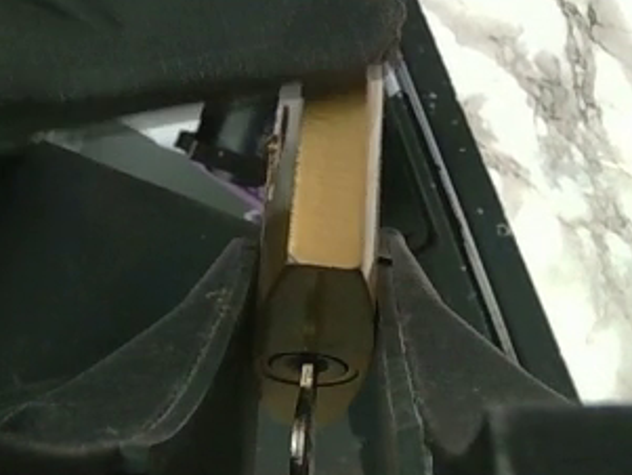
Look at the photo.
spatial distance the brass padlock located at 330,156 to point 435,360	33 mm
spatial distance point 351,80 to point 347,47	7 mm
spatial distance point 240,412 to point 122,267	63 mm
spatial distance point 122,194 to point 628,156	341 mm
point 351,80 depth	109 mm
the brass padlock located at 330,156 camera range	110 mm
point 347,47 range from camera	102 mm
